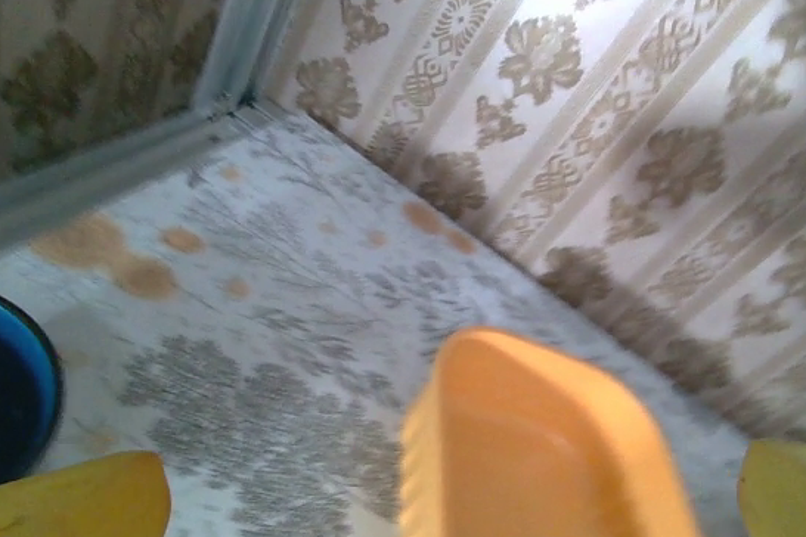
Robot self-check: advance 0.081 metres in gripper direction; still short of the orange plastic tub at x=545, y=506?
Yep.
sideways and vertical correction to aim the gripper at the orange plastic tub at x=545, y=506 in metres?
Right 0.061 metres, down 0.212 metres.
